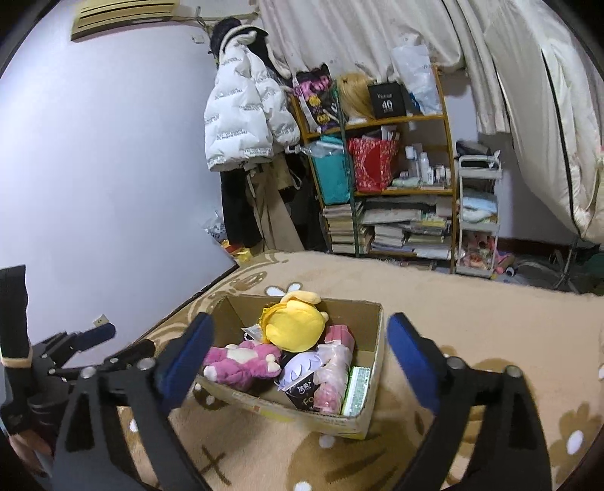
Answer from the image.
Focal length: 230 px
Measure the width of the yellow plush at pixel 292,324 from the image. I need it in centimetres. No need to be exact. Probably around 8cm.
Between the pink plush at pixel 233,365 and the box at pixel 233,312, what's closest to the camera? Should be the pink plush.
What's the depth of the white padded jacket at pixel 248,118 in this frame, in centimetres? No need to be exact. The camera is 84cm from the white padded jacket at pixel 248,118.
